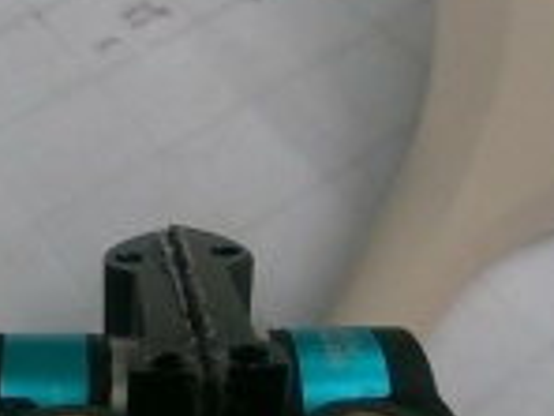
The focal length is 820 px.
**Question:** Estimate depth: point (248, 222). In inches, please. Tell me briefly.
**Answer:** From the viewpoint of this photo, point (248, 222) is 4.9 inches away.

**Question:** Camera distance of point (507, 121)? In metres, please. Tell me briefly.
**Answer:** Measured from the camera, point (507, 121) is 0.123 metres away.

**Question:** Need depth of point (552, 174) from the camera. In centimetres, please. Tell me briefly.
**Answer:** The range from the camera to point (552, 174) is 12.5 centimetres.

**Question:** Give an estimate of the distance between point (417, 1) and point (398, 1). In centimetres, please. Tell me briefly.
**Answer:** The segment joining point (417, 1) and point (398, 1) has a length of 0.3 centimetres.

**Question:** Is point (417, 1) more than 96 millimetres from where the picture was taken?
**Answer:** yep

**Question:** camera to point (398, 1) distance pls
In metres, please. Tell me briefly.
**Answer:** The range from the camera to point (398, 1) is 0.157 metres.

